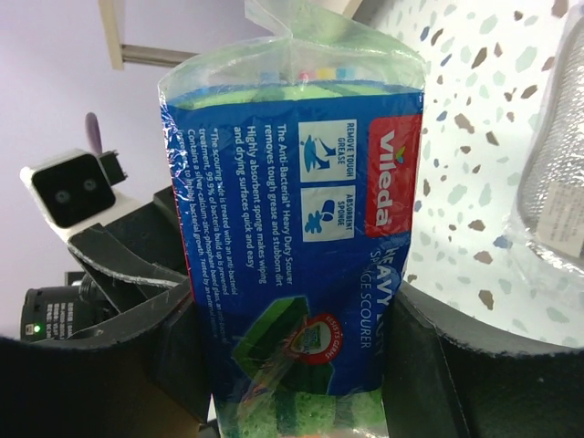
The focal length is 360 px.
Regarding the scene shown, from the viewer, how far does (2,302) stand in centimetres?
69.2

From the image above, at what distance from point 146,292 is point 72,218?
0.08 m

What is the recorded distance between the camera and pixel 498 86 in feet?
1.03

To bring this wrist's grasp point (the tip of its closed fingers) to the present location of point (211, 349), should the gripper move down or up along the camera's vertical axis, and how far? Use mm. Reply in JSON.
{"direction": "down", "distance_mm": 17}

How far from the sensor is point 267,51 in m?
0.08

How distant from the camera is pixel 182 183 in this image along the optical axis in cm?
8.5

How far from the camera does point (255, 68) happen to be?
80 millimetres

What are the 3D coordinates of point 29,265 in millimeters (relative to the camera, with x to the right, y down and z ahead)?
(-524, 79, 689)

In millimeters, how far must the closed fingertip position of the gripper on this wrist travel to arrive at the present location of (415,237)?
311

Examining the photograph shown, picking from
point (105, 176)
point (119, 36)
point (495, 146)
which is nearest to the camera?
point (105, 176)

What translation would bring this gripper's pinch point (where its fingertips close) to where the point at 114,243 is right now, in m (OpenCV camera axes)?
(-0.108, -0.007, 0.061)

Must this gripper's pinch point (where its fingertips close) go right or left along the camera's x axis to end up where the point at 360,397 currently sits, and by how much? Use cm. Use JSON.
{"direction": "right", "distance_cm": 2.0}

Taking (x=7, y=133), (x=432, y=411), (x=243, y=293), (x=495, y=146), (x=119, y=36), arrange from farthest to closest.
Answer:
(x=7, y=133) → (x=119, y=36) → (x=495, y=146) → (x=243, y=293) → (x=432, y=411)

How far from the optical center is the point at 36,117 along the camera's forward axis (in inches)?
24.26

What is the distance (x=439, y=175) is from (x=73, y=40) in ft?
2.06

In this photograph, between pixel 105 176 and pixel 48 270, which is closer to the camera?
pixel 105 176

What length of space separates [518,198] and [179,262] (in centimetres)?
23.6

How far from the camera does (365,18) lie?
20.41 inches

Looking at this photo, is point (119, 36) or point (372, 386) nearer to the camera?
point (372, 386)

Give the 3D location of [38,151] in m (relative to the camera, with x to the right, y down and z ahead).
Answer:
(-0.466, -0.130, 0.634)

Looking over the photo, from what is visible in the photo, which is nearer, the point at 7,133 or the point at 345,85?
the point at 345,85

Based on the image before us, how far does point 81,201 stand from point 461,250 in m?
0.33

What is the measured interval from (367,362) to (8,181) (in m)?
0.76

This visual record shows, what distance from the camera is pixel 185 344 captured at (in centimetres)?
9.0

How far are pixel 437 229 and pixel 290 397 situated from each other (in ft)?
1.07

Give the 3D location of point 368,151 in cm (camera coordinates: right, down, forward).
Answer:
(1.6, -1.7, 8.2)

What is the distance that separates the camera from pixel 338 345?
0.332 feet
